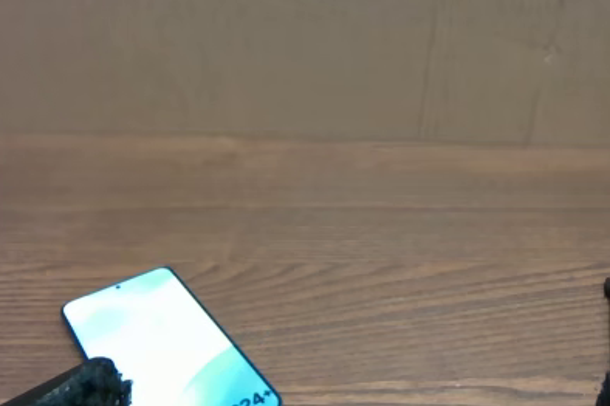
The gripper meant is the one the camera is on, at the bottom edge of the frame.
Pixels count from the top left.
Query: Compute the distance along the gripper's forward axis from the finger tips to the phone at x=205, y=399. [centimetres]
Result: 13.2 cm.
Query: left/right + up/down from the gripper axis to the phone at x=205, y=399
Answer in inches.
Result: Left: 3.6 in, down: 5.7 in.
